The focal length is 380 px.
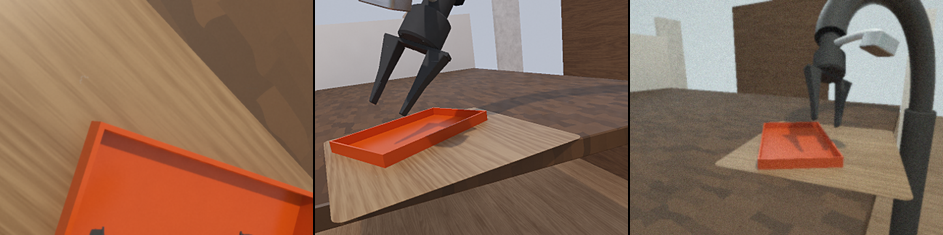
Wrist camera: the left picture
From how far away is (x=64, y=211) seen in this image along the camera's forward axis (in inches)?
6.91

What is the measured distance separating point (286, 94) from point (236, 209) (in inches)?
2.99

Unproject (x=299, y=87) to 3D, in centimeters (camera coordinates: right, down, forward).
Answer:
(8.8, -1.8, 23.6)

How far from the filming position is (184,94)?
0.671 ft

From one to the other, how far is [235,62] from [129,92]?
6.7 cm

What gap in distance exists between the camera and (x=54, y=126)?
0.582 feet

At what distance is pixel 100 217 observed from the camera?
18.4 cm

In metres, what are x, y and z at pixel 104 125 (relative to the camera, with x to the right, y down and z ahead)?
(-0.024, 0.004, 0.168)

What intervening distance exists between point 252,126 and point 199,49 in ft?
0.181

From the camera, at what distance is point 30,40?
173 millimetres

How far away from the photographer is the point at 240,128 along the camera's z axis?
0.718ft

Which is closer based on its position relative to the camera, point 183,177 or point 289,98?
point 183,177

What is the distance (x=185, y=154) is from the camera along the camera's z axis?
0.184 metres

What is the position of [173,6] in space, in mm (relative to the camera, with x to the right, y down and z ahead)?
(9, -59, 202)

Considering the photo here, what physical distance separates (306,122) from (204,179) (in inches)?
3.17

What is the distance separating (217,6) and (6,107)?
0.411ft

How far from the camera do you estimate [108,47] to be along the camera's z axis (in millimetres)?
187

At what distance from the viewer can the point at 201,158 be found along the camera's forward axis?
0.188 metres

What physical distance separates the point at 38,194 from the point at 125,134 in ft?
0.164
